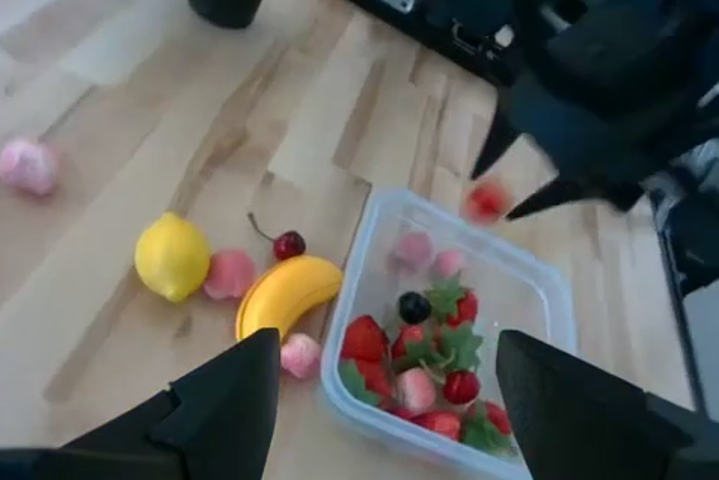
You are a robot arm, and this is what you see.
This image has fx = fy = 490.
Question: Would a 4.1 centimetres slot accommodate the pink fruit at (229, 280) widthwise?
A) Yes
B) No
Answer: A

Question: Let me know whether the yellow lemon at (172, 252) exceeds 3 centimetres in width.
A) No
B) Yes
Answer: B

Question: What's the camera's distance to the banana at (300, 283)?
A) 32 centimetres
B) 19 centimetres
C) 11 centimetres
D) 7 centimetres
Answer: A

